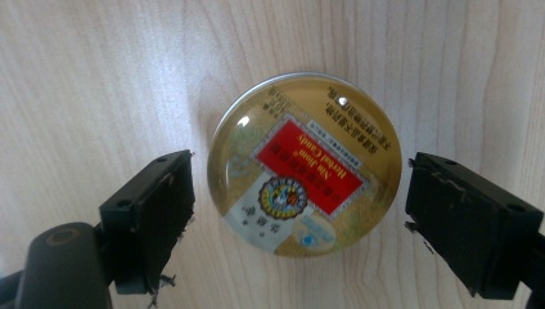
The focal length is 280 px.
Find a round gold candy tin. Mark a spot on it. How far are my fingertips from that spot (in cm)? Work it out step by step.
Where the fingertips would meet: pixel (293, 175), depth ~ 11.2 cm
Round gold candy tin: pixel (305, 157), depth ~ 9.7 cm
Ahead = object depth - fingertip depth = 9.7 - 11.2 = -1.5 cm
Right of the fingertips ~ 0.3 cm
Down from the fingertips ~ -0.7 cm
Distance = sqrt(ahead**2 + right**2 + down**2) = sqrt((-1.5)**2 + 0.3**2 + (-0.7)**2) = 1.7 cm
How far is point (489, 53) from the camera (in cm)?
10.5
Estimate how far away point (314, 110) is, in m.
0.093
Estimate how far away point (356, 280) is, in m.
0.142
